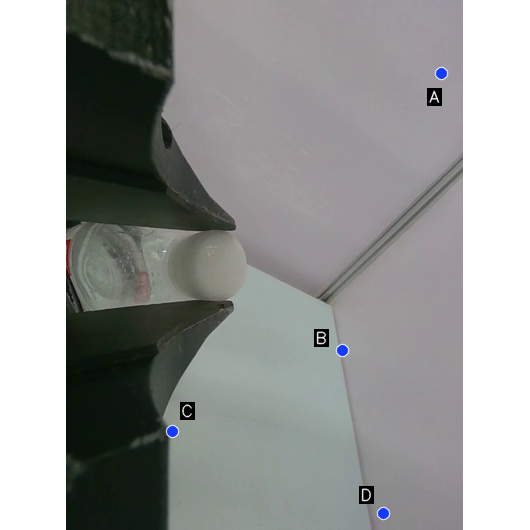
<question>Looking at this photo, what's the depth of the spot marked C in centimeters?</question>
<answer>Approx. 50.1 centimetres.</answer>
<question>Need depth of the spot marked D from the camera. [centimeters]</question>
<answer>Approx. 57.3 centimetres.</answer>
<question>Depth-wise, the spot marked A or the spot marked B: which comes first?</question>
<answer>The spot marked A.</answer>
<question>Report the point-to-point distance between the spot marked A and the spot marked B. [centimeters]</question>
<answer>Approx. 67.6 centimetres.</answer>
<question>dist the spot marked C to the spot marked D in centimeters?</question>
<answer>Approx. 40.8 centimetres.</answer>
